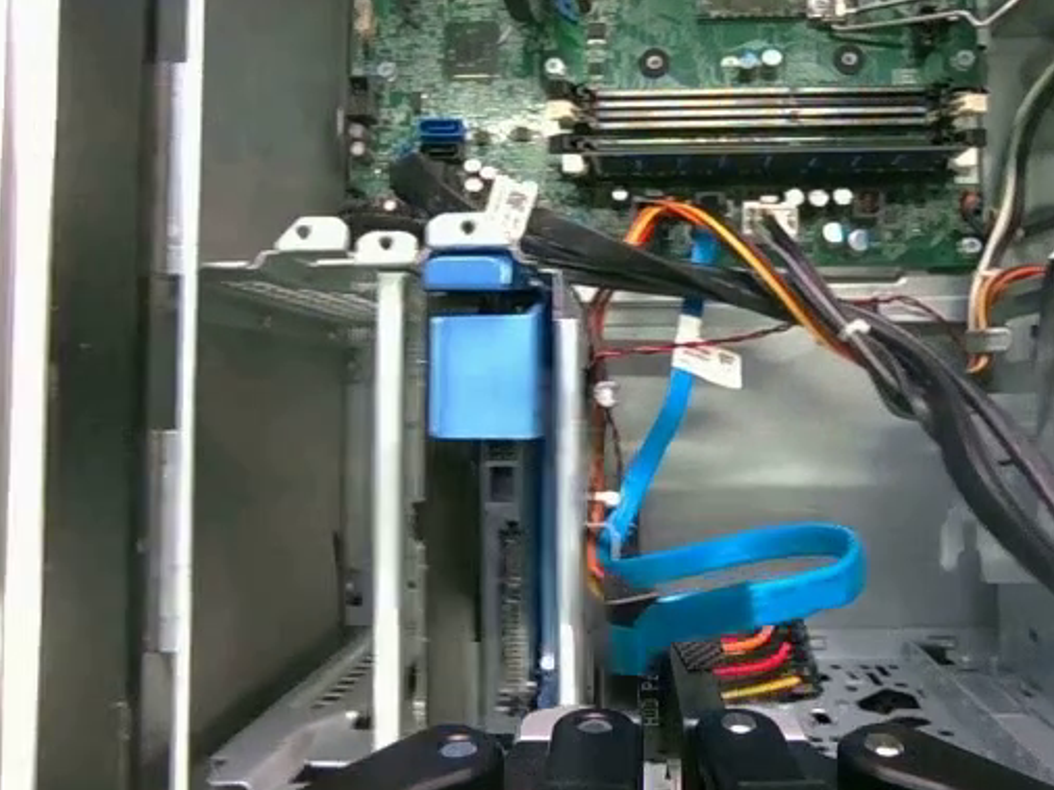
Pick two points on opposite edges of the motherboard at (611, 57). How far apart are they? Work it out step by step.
Physical span ≈ 24.5 cm
Opposite edges: (353, 57), (982, 57)
Span in pixels = 982 - 353 = 629 px
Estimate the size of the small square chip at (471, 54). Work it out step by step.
Physical span ≈ 2.2 cm
Opposite edges: (471, 23), (471, 78)
Span in pixels = 78 - 23 = 55 px
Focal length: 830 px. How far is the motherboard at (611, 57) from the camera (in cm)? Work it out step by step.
Depth = focal length × physical span / span in pixels = 830 × 24.5 / 629 = 32.3 cm
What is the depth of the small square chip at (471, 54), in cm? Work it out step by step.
Depth = focal length × physical span / span in pixels = 830 × 2.2 / 55 = 33.2 cm
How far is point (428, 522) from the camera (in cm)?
17.9
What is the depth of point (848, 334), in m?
0.25
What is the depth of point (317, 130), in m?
0.29
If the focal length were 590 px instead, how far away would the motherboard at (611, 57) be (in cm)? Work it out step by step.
Depth = focal length × physical span / span in pixels = 590 × 24.5 / 629 = 23.0 cm
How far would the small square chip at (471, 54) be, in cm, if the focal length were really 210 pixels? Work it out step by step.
Depth = focal length × physical span / span in pixels = 210 × 2.2 / 55 = 8.4 cm
